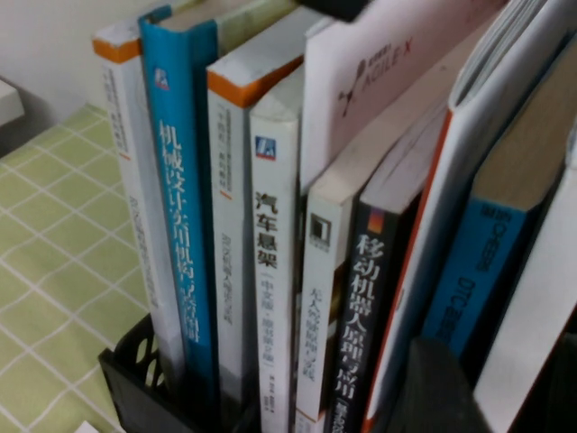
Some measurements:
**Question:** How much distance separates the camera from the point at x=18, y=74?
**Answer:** The range from the camera to the point at x=18, y=74 is 67.9 cm.

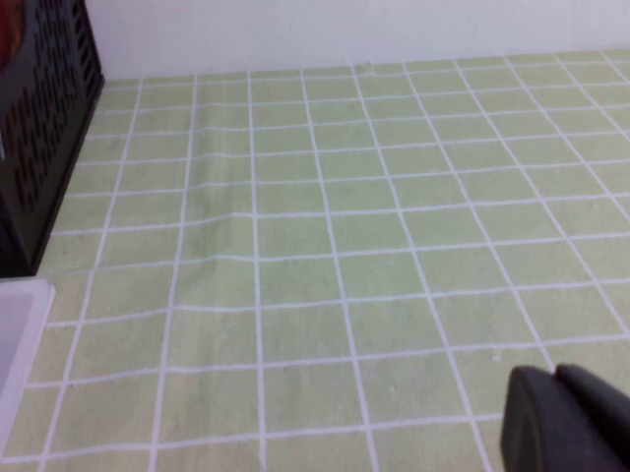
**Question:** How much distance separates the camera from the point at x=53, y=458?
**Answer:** The range from the camera to the point at x=53, y=458 is 25.3 cm.

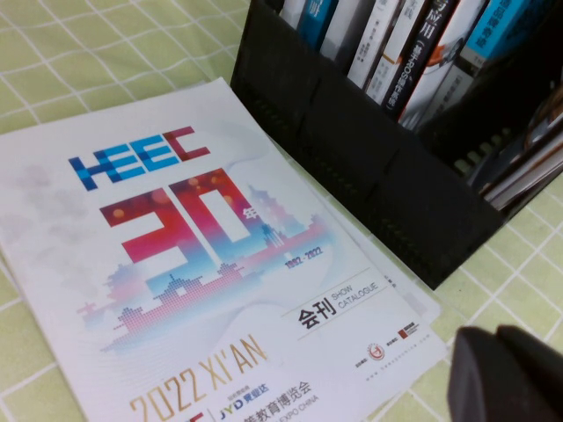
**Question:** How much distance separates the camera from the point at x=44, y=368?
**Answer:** The range from the camera to the point at x=44, y=368 is 29.5 cm.

